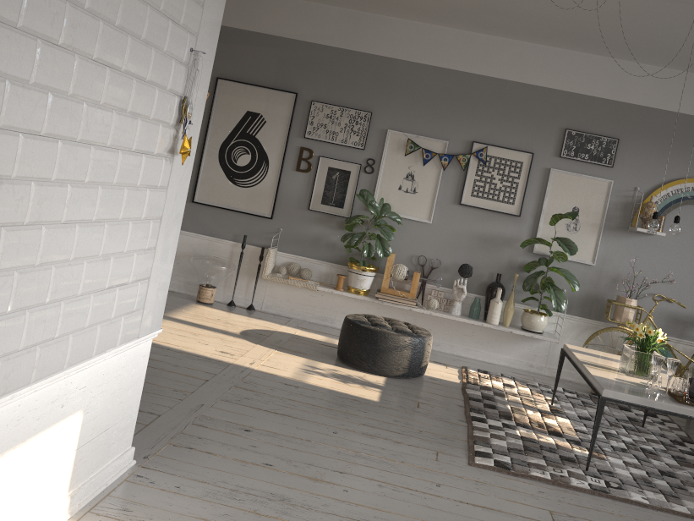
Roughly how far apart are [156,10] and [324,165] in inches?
183

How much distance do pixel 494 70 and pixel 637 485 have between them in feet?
13.1

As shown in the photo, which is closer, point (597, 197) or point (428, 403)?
point (428, 403)

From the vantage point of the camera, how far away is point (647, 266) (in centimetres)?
681

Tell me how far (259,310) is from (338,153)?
5.54 feet

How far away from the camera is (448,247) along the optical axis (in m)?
7.04

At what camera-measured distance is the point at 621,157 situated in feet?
22.2

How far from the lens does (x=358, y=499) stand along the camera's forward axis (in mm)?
3386

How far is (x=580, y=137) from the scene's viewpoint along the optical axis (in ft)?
22.3

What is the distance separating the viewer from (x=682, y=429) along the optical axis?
5.94m

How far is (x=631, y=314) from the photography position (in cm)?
663

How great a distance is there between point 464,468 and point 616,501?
0.82 m

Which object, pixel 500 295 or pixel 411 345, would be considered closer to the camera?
pixel 411 345

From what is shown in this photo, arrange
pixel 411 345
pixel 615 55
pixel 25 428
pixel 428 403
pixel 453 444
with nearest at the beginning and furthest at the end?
pixel 25 428 → pixel 453 444 → pixel 428 403 → pixel 411 345 → pixel 615 55

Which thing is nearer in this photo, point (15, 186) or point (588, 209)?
point (15, 186)

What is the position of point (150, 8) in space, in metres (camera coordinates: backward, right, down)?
(-2.42, -0.64, -0.82)

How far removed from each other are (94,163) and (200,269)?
467cm

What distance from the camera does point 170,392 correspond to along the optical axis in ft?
14.2

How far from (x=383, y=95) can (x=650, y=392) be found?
3.77 metres

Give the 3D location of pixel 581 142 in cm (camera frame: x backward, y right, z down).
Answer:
(-679, 217, -109)

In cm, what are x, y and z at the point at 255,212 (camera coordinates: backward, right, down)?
(-723, -88, -46)

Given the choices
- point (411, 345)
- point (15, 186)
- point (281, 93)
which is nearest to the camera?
point (15, 186)

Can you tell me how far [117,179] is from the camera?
2.47 meters
